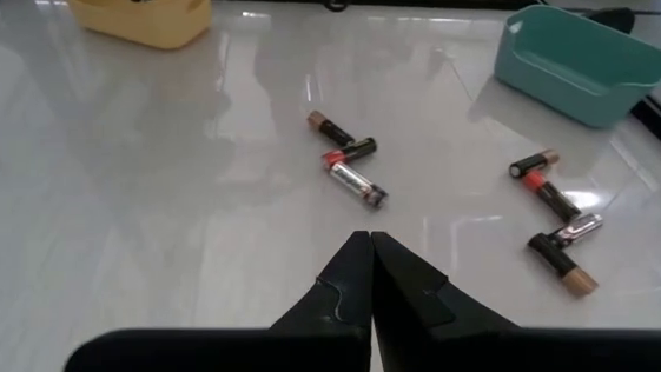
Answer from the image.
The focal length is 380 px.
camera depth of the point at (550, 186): 30.9cm
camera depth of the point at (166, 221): 27.4cm
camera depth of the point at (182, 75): 39.7cm
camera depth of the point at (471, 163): 34.0cm
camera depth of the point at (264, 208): 28.9cm
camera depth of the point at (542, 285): 26.2cm
